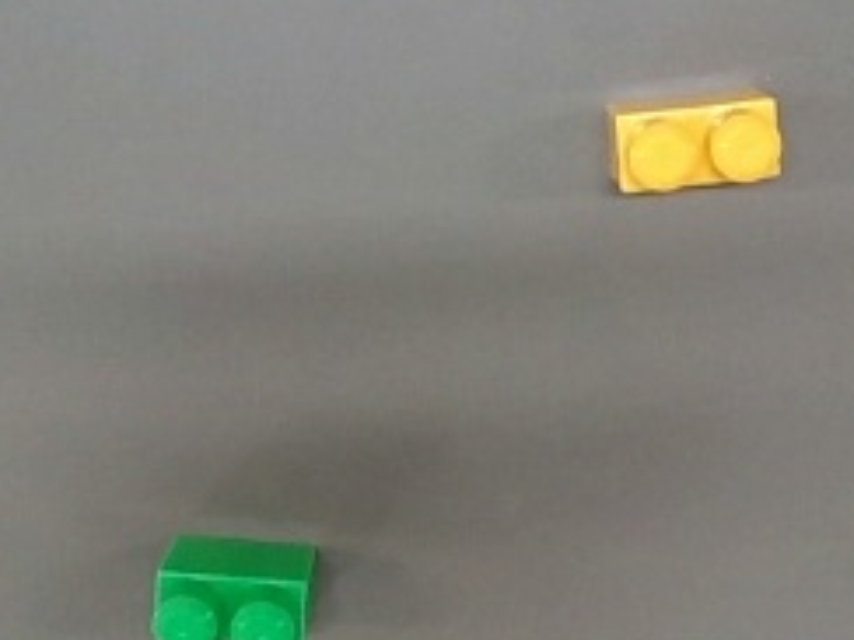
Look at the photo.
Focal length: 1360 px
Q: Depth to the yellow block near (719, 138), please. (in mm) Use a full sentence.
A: The yellow block near (719, 138) lies at roughly 520 millimetres from the camera.
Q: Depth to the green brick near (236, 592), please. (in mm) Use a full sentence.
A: The green brick near (236, 592) lies at roughly 568 millimetres from the camera.
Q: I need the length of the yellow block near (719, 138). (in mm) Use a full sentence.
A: At full length, the yellow block near (719, 138) measures close to 64 millimetres.
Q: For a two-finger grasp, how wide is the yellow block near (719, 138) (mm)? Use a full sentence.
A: For the yellow block near (719, 138), the width is 36 millimetres.
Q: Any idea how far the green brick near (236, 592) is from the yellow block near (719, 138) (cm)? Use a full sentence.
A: Going straight from the green brick near (236, 592) to the yellow block near (719, 138) covers 27.3 centimetres.
